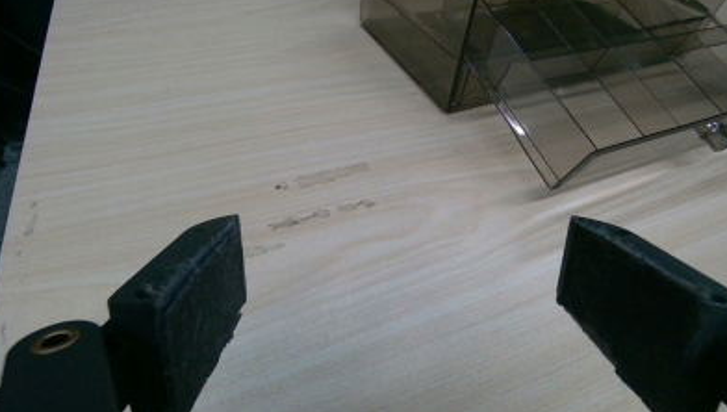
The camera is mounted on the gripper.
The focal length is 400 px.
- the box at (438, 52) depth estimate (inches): 9.6
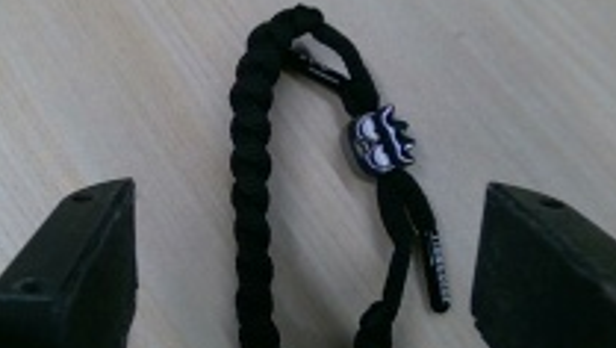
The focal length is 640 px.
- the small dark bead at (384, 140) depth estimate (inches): 5.5
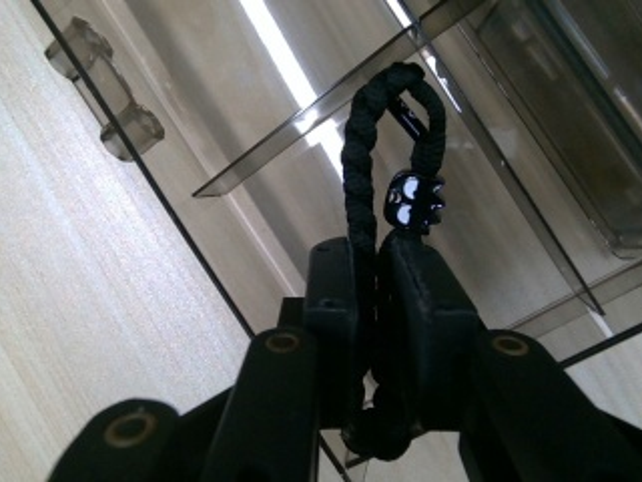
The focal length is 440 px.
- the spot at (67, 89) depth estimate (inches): 5.5
